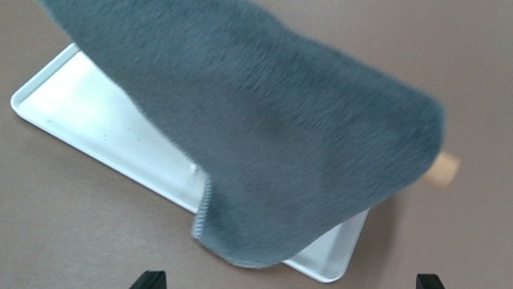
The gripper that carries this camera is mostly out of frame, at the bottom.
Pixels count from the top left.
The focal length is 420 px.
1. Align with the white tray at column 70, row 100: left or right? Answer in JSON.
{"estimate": "left"}
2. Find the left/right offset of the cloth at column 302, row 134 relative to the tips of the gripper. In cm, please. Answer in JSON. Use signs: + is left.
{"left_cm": -0.3}
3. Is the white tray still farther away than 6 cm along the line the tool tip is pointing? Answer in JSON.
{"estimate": true}
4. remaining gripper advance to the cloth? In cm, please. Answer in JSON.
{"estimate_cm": 2.8}
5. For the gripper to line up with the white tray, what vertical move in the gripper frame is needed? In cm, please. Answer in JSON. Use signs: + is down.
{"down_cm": -6.6}
